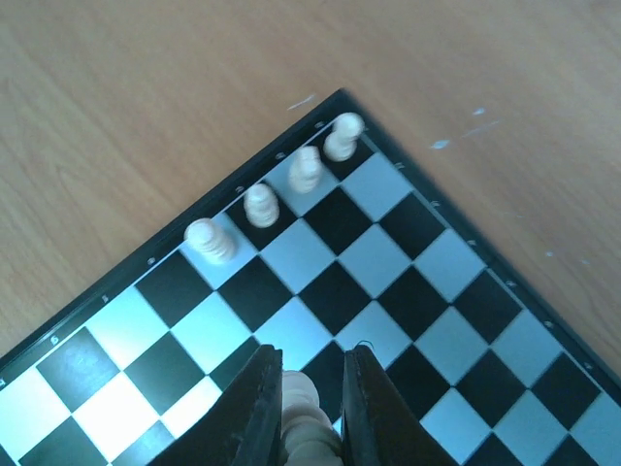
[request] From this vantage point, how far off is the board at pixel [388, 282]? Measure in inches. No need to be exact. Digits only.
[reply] 9
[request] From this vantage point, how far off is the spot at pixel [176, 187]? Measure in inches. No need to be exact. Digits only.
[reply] 9
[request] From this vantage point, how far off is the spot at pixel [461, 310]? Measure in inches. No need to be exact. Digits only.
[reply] 9
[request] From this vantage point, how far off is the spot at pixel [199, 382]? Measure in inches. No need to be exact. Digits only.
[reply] 8
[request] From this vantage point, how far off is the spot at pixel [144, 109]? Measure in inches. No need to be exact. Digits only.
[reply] 10
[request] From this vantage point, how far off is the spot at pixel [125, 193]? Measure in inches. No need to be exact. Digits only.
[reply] 9
